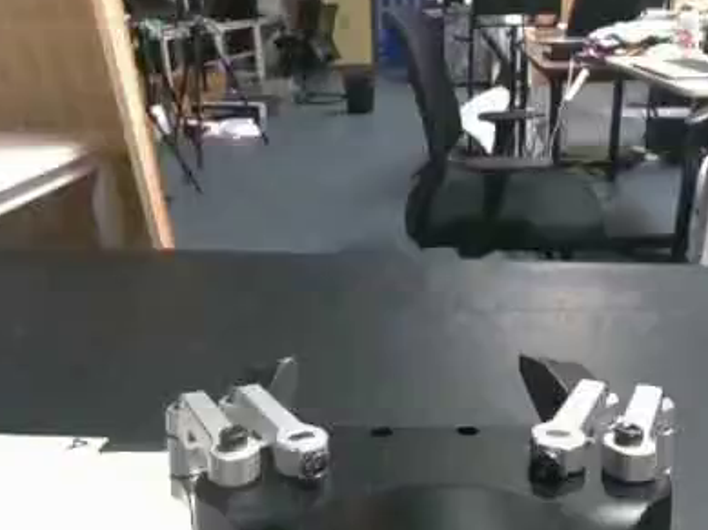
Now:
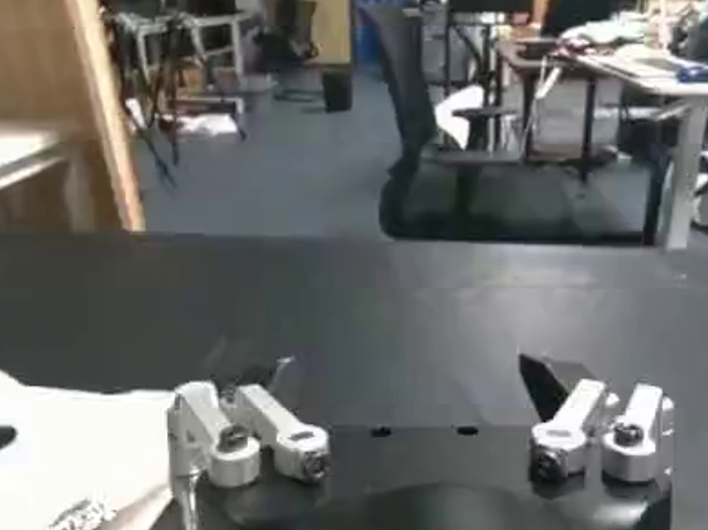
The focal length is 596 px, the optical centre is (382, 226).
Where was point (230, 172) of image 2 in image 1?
[254, 176]
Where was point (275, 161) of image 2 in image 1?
[299, 164]
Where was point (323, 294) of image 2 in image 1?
[359, 316]
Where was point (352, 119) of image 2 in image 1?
[374, 121]
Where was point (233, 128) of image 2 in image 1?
[257, 132]
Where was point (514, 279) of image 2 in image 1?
[557, 300]
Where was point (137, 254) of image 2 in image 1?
[163, 269]
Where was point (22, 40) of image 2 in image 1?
[51, 51]
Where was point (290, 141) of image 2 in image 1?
[313, 144]
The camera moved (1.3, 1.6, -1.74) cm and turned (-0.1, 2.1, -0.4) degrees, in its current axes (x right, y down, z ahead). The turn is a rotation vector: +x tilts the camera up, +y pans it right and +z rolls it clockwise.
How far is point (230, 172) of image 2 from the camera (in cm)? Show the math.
Same point in image 1: (254, 176)
Lens distortion: small
With the camera's turn undone = (254, 176) rotated by (0.1, -2.1, 0.4) degrees = (231, 174)
Shift in y = 174 - 172 = 2 px, too small to triangulate
Estimated depth ≈ 376.2 cm
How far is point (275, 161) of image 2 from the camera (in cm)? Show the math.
Same point in image 1: (299, 164)
Lens distortion: small
With the camera's turn undone = (299, 164) rotated by (0.1, -2.1, 0.4) degrees = (277, 162)
Shift in x = 277 - 275 = 2 px, too small to triangulate
Estimated depth ≈ 396.9 cm
